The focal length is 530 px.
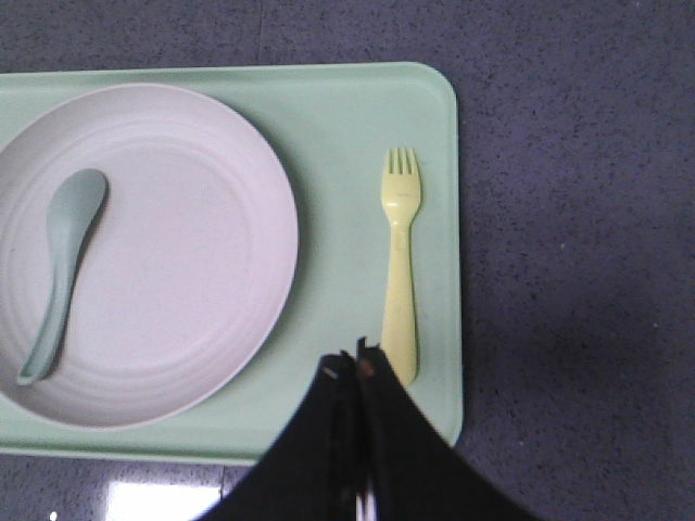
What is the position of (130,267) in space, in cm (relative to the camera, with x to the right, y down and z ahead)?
(-14.2, 1.3, 35.7)

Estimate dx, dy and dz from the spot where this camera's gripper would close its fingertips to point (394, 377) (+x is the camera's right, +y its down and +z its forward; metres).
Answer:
(0.006, -0.008, -0.017)

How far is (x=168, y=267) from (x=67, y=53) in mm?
195

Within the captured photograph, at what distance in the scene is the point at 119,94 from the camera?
0.363m

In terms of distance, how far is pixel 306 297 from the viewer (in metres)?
0.344

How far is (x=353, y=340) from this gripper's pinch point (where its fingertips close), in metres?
0.219

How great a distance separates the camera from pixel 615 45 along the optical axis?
0.371 metres

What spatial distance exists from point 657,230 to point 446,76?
170mm

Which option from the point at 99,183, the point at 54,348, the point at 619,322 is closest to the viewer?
the point at 619,322

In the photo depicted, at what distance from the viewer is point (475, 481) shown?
6.8 centimetres

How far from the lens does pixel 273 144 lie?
373 mm

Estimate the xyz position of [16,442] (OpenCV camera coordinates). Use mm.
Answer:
(-204, 121, 336)

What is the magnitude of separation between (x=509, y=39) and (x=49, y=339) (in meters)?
0.371

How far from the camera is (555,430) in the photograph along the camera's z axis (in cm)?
31.1

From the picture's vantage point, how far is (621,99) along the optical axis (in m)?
0.360

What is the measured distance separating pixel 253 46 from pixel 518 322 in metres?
0.270

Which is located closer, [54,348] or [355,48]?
[54,348]

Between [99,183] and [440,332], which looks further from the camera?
[99,183]

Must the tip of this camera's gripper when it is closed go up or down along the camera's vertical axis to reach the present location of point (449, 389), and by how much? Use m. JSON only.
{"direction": "down", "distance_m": 0.052}

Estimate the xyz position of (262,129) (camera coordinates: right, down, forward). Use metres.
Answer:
(-0.058, -0.083, 0.377)

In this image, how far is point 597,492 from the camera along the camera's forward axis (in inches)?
11.84

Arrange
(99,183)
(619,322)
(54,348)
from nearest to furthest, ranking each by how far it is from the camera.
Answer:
(619,322), (54,348), (99,183)

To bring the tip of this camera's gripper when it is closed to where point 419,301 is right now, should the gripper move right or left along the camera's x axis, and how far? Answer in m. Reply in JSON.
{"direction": "right", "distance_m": 0.045}

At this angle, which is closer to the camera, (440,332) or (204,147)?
(440,332)

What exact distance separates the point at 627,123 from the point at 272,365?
280 millimetres

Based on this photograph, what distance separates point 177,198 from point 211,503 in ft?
0.637

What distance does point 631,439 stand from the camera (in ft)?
1.004
